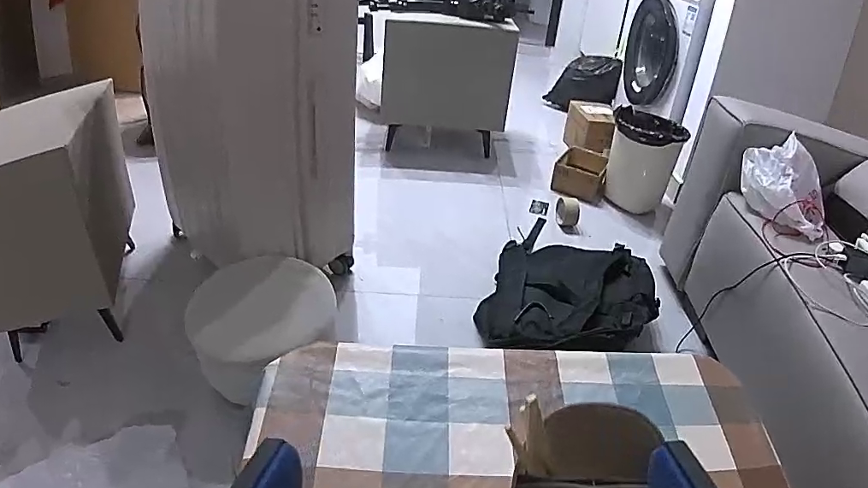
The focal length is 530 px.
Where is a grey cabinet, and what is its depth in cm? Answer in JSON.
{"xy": [29, 220], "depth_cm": 69.8}
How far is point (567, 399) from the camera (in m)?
0.575
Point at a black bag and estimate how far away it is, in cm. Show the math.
Location: (568, 296)
Edge pixels: (494, 276), (646, 325)
Span in pixels = √((646 - 494)² + (325 - 276)²) = 160 px
Actual span ≈ 36.1 cm
Depth = focal length · actual span / span in pixels = 530 · 36.1 / 160 = 119.6 cm
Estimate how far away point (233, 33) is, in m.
0.695
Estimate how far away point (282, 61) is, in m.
0.781
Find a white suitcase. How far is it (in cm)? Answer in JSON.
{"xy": [251, 100], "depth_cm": 79.2}
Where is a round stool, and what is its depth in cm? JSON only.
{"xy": [260, 314], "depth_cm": 84.9}
